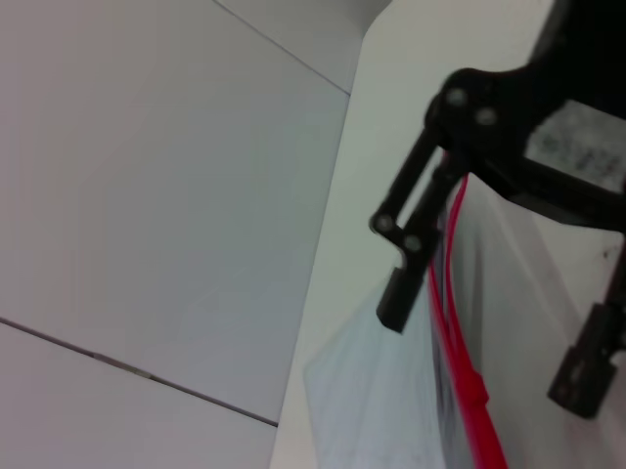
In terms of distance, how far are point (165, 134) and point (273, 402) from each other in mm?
243

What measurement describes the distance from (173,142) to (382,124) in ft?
0.650

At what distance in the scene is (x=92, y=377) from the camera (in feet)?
1.358

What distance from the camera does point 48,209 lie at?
0.435 m

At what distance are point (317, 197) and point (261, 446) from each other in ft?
0.787

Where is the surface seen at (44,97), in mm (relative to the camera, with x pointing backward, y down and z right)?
(-461, -107, -201)

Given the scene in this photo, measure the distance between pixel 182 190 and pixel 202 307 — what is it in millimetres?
102

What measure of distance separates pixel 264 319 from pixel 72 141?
20.8 centimetres

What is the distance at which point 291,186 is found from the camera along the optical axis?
1.885 feet

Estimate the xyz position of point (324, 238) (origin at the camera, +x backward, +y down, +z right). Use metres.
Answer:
(-0.570, 0.002, 0.017)

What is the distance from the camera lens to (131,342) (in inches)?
17.18

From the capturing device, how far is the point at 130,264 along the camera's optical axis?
1.495 feet

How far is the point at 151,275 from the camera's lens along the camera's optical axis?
46.2cm

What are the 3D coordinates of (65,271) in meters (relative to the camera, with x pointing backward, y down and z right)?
(-0.427, 0.024, -0.171)

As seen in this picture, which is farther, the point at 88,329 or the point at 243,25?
the point at 243,25

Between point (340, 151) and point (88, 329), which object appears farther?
point (340, 151)

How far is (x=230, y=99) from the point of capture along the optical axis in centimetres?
56.6

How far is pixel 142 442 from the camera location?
1.371 feet

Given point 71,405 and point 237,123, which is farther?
point 237,123

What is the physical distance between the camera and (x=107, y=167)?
471 mm

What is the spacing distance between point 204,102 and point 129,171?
10.9cm
